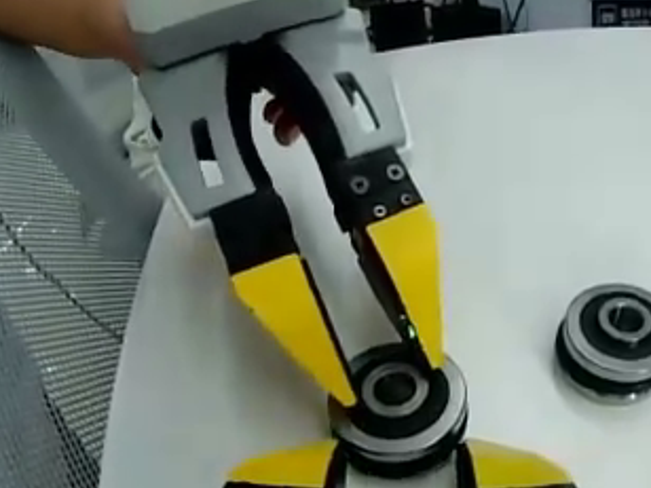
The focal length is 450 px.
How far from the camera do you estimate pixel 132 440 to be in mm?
151

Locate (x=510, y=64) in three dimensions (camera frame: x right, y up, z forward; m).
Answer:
(0.201, 0.201, 0.439)

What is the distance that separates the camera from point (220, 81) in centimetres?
14.4

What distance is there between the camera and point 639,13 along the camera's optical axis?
1.49 m

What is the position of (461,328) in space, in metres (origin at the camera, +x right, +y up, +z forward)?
(0.051, -0.032, 0.162)

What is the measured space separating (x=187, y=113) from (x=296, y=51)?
4.3 cm

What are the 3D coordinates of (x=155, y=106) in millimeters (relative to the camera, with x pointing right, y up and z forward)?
(-60, 46, 142)

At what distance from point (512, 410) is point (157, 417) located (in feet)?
0.43

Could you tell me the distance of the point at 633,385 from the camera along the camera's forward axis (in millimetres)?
109

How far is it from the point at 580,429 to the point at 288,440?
95 millimetres

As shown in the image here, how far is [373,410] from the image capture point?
12.0 centimetres

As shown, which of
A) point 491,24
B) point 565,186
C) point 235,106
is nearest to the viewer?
point 235,106

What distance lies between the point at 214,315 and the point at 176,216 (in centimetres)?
11.8

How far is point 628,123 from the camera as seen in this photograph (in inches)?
10.76

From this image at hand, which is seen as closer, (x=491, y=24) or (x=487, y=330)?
(x=487, y=330)

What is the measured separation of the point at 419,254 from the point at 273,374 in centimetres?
7.7

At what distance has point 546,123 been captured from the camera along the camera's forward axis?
29.6 cm

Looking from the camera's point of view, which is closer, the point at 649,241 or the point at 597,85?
the point at 649,241

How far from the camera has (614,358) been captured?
11.2cm

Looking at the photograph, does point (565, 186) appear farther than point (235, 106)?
Yes

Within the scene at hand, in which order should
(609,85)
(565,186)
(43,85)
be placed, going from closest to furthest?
1. (565,186)
2. (43,85)
3. (609,85)

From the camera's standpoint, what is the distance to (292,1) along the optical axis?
134 millimetres

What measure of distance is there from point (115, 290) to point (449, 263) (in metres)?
0.20
